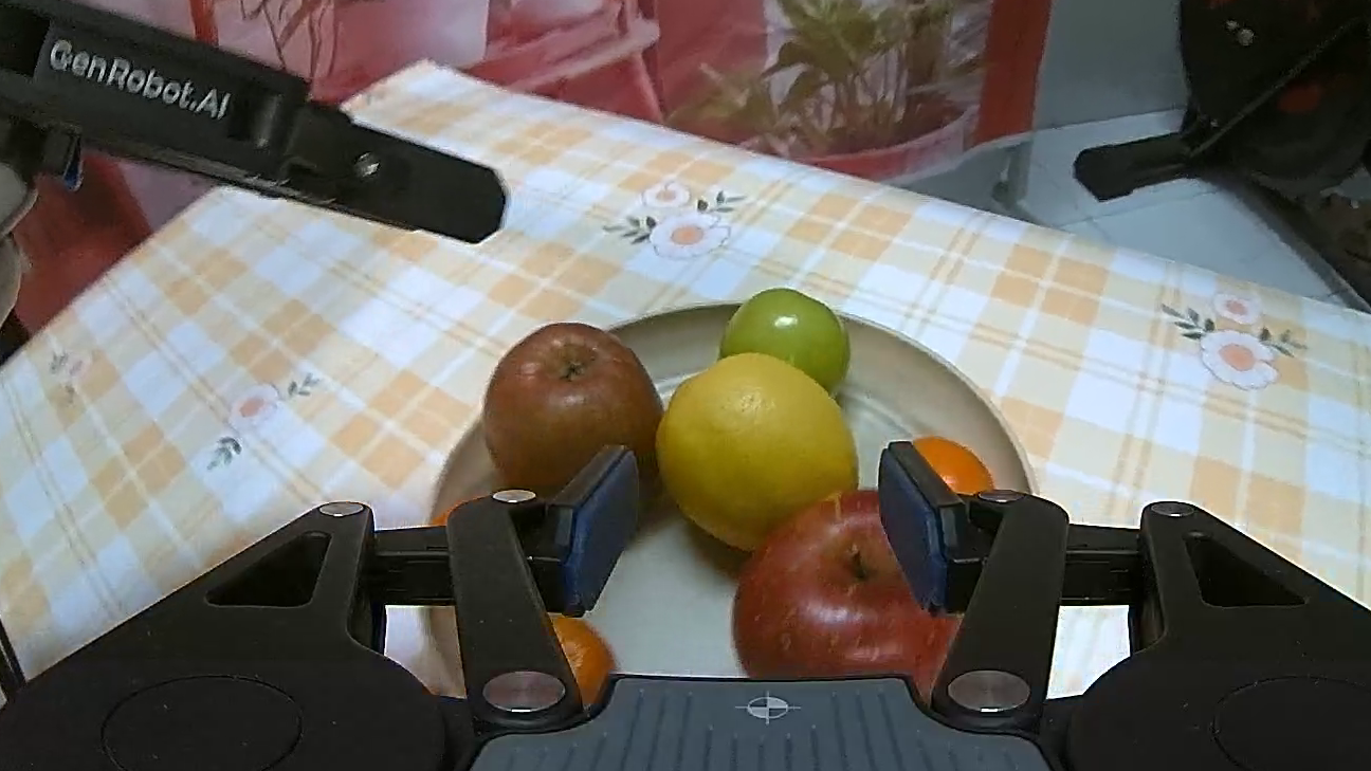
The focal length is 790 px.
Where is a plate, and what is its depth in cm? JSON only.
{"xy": [932, 382], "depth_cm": 27.4}
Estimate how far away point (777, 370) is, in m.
0.230
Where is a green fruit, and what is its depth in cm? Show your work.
Position in the image: (786, 334)
Edges: (732, 316), (851, 356)
Size in the image = √((851 - 732)² + (356 - 316)²) = 126 px
True size ≈ 4.3 cm
Depth = focal length × true size / size in the image = 790 × 4.3 / 126 = 27.0 cm
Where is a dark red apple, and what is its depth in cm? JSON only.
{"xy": [571, 408], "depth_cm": 23.0}
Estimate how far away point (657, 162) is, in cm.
45.0
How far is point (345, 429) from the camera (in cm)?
30.2
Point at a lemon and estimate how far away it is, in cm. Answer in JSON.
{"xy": [754, 447], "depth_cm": 21.6}
